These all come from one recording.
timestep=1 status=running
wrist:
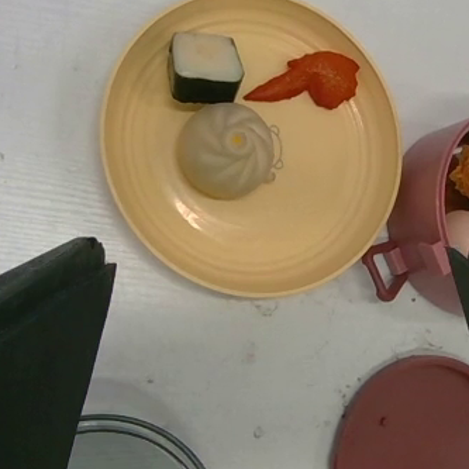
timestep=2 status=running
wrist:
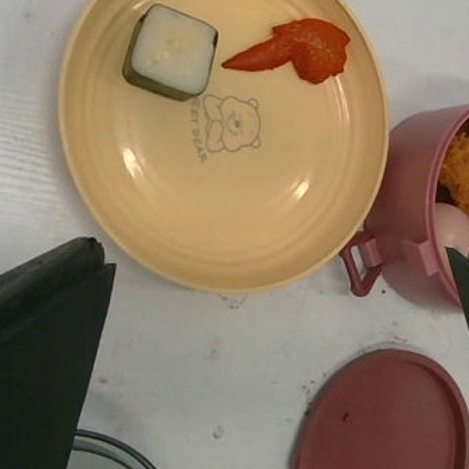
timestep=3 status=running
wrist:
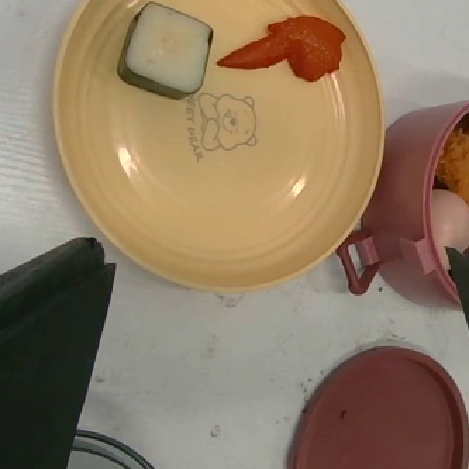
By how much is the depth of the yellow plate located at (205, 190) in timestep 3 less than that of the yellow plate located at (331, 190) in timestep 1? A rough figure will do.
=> 7 cm
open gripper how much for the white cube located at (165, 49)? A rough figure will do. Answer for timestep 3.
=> 4 cm
